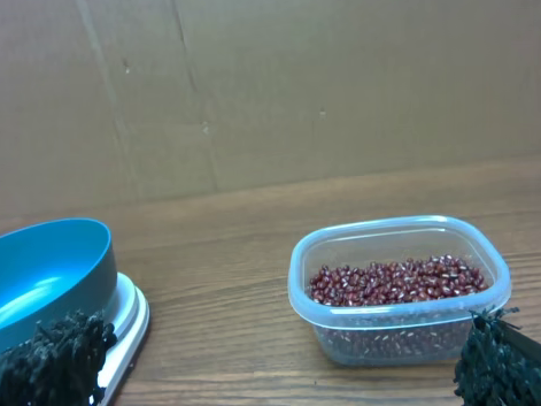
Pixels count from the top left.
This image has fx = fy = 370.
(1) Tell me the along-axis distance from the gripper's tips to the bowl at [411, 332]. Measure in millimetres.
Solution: About 124 millimetres along the axis.
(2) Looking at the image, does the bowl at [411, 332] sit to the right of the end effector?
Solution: Yep.
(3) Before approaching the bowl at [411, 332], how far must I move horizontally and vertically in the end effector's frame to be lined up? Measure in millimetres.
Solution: Move the gripper 85 millimetres to the right and 121 millimetres down.
